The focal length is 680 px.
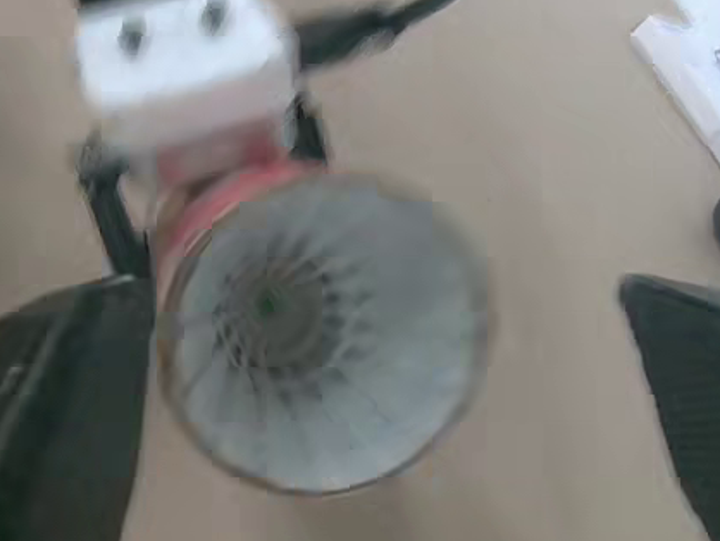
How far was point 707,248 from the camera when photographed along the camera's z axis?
20.07 inches

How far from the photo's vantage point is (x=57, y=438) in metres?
0.06

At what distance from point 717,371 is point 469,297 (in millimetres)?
68

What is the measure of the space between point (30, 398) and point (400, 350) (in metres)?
0.10

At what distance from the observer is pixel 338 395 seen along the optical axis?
16.1 cm

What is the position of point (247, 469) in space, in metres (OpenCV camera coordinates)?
(-0.023, 0.040, 0.137)

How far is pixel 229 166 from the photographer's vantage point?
0.17 metres

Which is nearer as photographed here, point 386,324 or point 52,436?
point 52,436

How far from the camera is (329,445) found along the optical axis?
15.1cm

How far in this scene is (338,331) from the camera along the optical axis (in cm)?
16.6

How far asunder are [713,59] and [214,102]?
68.4 cm

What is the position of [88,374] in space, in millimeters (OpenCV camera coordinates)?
(-28, 11, 70)

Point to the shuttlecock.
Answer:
(317, 333)

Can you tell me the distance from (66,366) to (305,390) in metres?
0.10

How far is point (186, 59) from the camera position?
15.2 cm

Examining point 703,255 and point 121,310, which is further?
point 703,255

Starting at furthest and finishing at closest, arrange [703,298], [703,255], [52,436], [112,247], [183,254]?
1. [703,255]
2. [112,247]
3. [183,254]
4. [703,298]
5. [52,436]

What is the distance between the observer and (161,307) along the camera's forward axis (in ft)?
0.40
